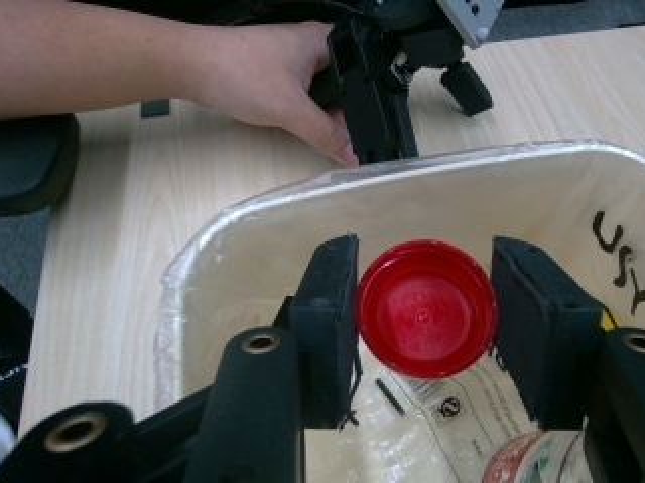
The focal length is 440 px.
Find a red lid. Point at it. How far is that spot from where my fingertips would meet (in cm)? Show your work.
Where the fingertips would meet: at (420, 266), depth ≈ 11.2 cm
Red lid: at (426, 302), depth ≈ 9.5 cm
Forward = object depth − fingertip depth = 9.5 − 11.2 = -1.7 cm
Right of the fingertips ≈ 0.0 cm
Down from the fingertips ≈ 0.7 cm
Straight-line distance = √(forward² + right² + down²) = √((-1.7)² + 0.0² + 0.7²) = 1.8 cm
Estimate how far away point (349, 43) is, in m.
0.242
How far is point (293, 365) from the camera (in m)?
0.064
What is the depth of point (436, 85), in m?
0.359
